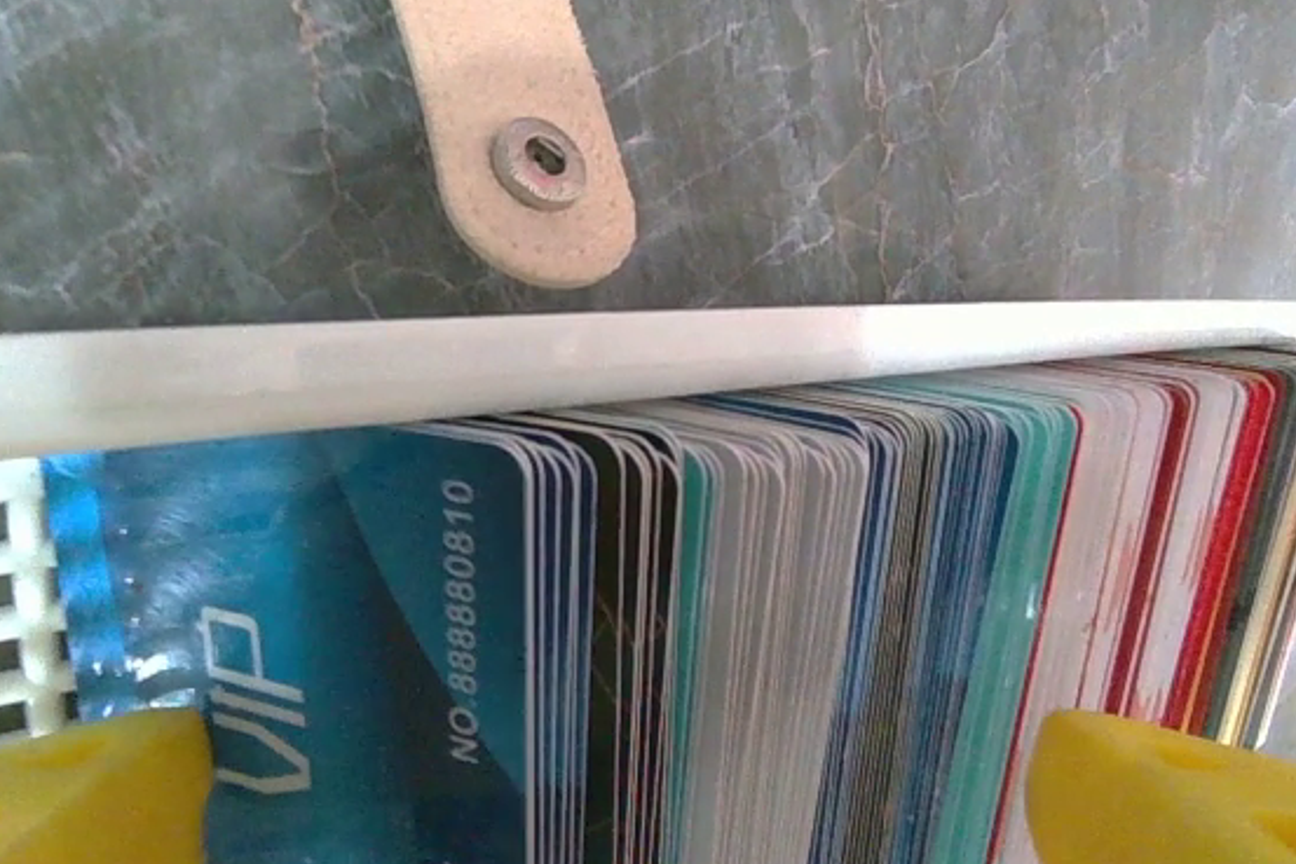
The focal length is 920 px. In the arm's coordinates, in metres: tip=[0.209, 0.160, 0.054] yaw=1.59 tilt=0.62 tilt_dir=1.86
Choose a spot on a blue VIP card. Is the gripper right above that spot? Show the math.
Blue VIP card: pixel (308, 675)
Spot straight below the gripper: (624, 753)
Gap right in the picture ≈ -0.028 m
Gap up in the picture ≈ 0.015 m
Picture right, in the arm's axes = (cos(yaw), sin(yaw)) = (cos(1.59), sin(1.59)) = (-0.019, 1.000)
Picture up, in the arm's axes = (-sin(yaw), cos(yaw)) = (-1.000, -0.019)
Move = gap right · picture right + gap up · picture up = -0.028 · (-0.019, 1.000) + 0.015 · (-1.000, -0.019) = (-0.014, -0.028) m
Target = tip + move = (0.209, 0.160) + (-0.014, -0.028) = (0.195, 0.132) m
Length of the move = √((-0.014)² + (-0.028)²) = 0.031 m
Lined up (within 0.02 m)? 0.031 ≥ 0.02, so no
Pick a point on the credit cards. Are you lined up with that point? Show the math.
Credit cards: pixel (802, 652)
Spot straight below the gripper: (624, 753)
Gap right in the picture ≈ 0.015 m
Gap up in the picture ≈ 0.012 m
Picture right, in the arm's axes = (cos(yaw), sin(yaw)) = (cos(1.59), sin(1.59)) = (-0.019, 1.000)
Picture up, in the arm's axes = (-sin(yaw), cos(yaw)) = (-1.000, -0.019)
Move = gap right · picture right + gap up · picture up = 0.015 · (-0.019, 1.000) + 0.012 · (-1.000, -0.019) = (-0.012, 0.015) m
Target = tip + move = (0.209, 0.160) + (-0.012, 0.015) = (0.197, 0.175) m
Length of the move = √((-0.012)² + 0.015²) = 0.019 m
Lined up (within 0.02 m)? 0.019 < 0.02, so yes
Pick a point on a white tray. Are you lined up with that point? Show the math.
White tray: pixel (565, 359)
Spot straight below the gripper: (624, 753)
Gap right in the picture ≈ -0.005 m
Gap up in the picture ≈ 0.042 m
Picture right, in the arm's axes = (cos(yaw), sin(yaw)) = (cos(1.59), sin(1.59)) = (-0.019, 1.000)
Picture up, in the arm's axes = (-sin(yaw), cos(yaw)) = (-1.000, -0.019)
Move = gap right · picture right + gap up · picture up = -0.005 · (-0.019, 1.000) + 0.042 · (-1.000, -0.019) = (-0.042, -0.006) m
Target = tip + move = (0.209, 0.160) + (-0.042, -0.006) = (0.167, 0.154) m
Length of the move = √((-0.042)² + (-0.006)²) = 0.042 m
Lined up (within 0.02 m)? 0.042 ≥ 0.02, so no
